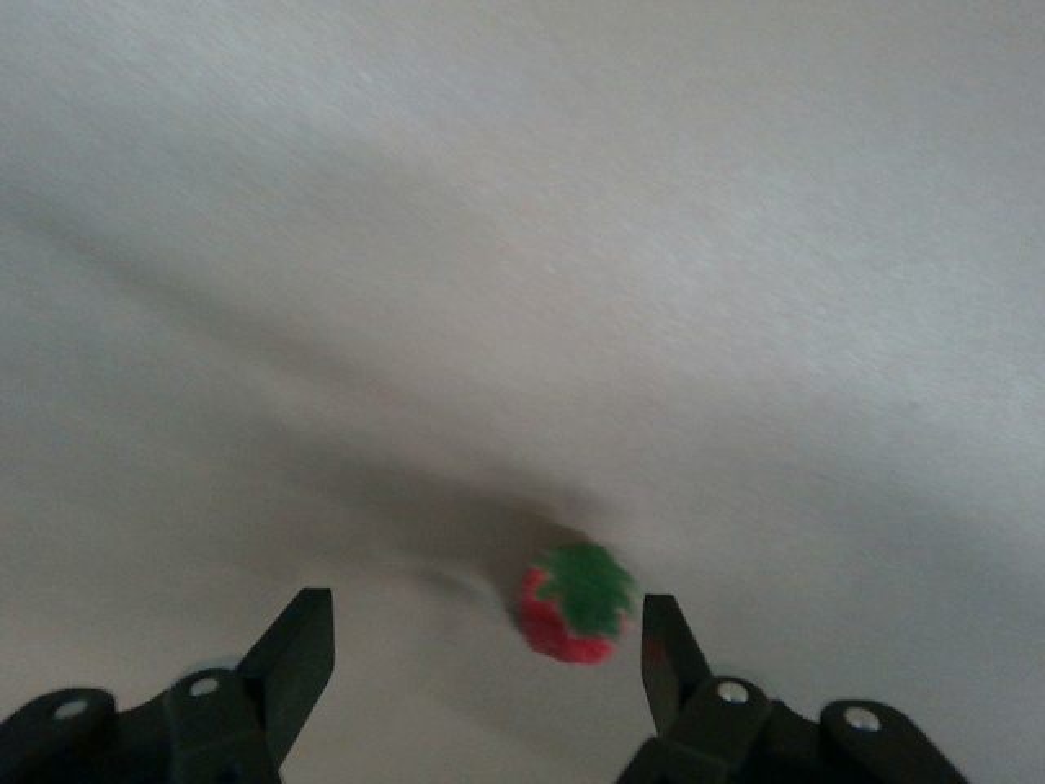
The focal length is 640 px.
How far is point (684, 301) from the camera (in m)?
0.169
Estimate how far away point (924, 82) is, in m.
0.158
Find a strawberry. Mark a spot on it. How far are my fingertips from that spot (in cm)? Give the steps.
Where the fingertips would meet: at (487, 638), depth ≈ 16.4 cm
Strawberry: at (578, 595), depth ≈ 16.5 cm
Ahead = object depth - fingertip depth = 16.5 - 16.4 = 0.1 cm
Right of the fingertips ≈ 2.4 cm
Down from the fingertips ≈ -1.1 cm
Distance = √(ahead² + right² + down²) = √(0.1² + 2.4² + (-1.1)²) = 2.6 cm
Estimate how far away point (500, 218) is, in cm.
16.3
